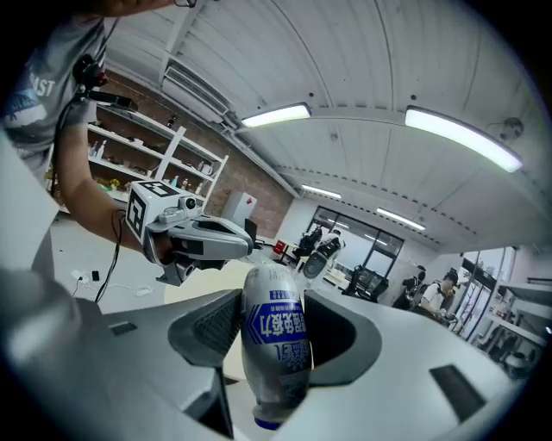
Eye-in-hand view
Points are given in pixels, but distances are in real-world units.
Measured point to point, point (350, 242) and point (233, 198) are 15 ft apart.
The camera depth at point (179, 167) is 8 ft.
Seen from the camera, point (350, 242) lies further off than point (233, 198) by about 4 ft.
